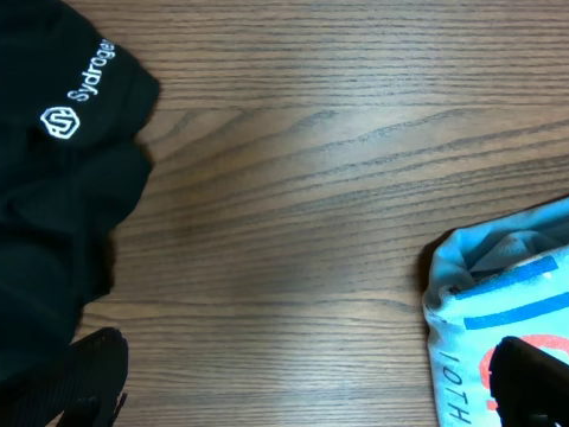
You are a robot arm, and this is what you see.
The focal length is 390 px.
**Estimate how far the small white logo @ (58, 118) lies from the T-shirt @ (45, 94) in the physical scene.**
approx. 1.3 cm

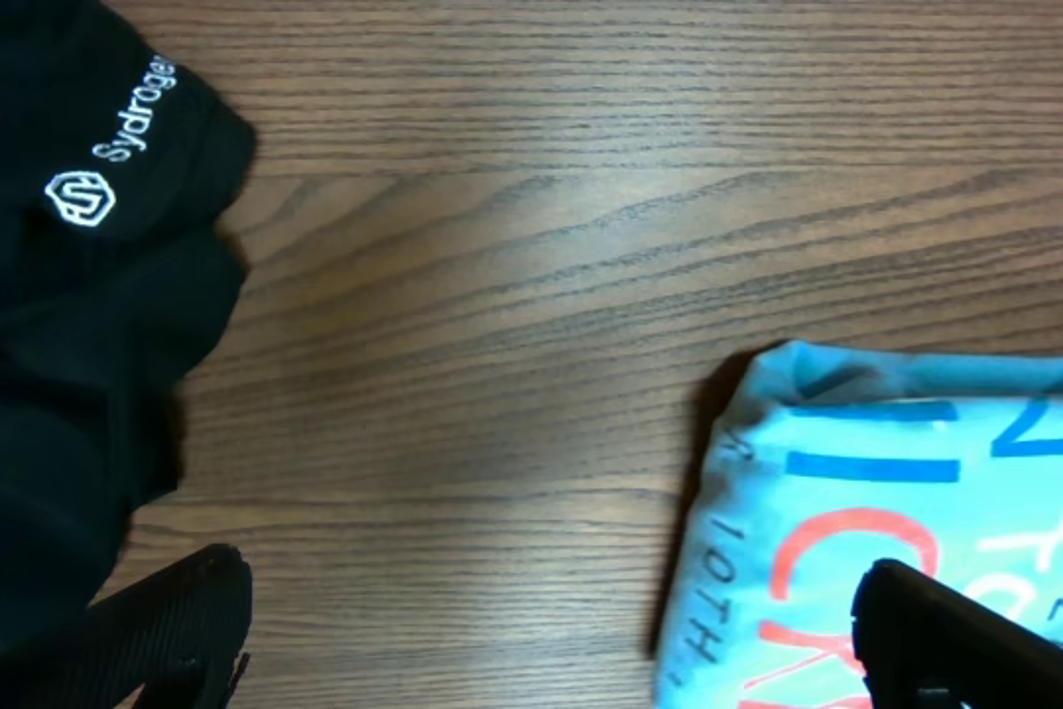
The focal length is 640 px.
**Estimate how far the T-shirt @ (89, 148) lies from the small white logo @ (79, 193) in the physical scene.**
approx. 1.4 cm

